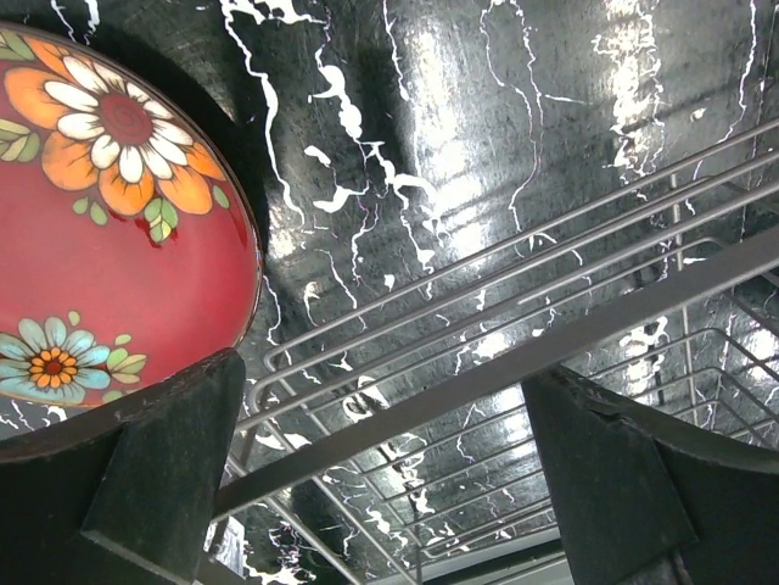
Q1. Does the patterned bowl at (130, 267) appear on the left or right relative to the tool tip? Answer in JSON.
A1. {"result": "left"}

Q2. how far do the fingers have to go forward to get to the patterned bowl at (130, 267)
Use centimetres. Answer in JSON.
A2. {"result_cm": 5.7}

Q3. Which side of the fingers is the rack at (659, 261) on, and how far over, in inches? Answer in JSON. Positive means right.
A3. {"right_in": 5.5}

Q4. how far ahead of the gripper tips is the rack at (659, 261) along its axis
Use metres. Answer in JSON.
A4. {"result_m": 0.092}

